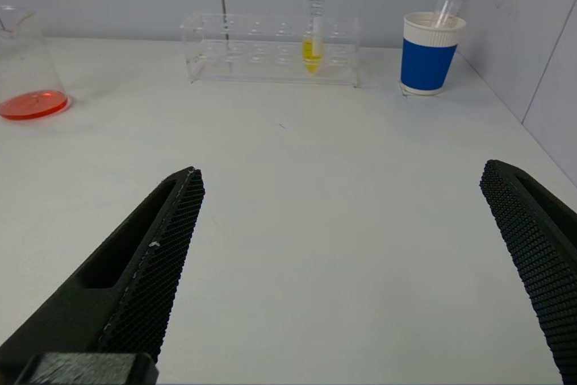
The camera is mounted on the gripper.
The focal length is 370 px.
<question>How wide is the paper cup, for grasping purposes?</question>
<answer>2.5 inches</answer>
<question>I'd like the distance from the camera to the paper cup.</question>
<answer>17.8 inches</answer>
